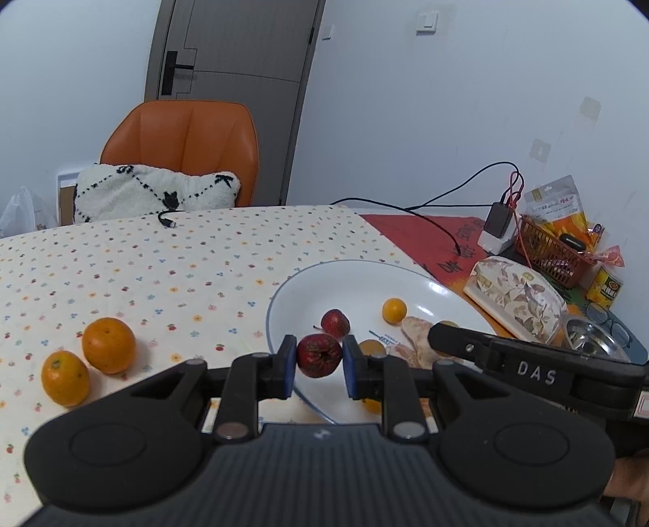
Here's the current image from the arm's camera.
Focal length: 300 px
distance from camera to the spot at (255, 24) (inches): 47
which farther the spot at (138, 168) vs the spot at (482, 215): spot at (482, 215)
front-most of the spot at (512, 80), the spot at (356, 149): spot at (512, 80)
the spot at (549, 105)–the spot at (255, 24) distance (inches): 57
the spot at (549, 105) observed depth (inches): 21
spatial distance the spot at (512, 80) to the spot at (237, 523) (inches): 39
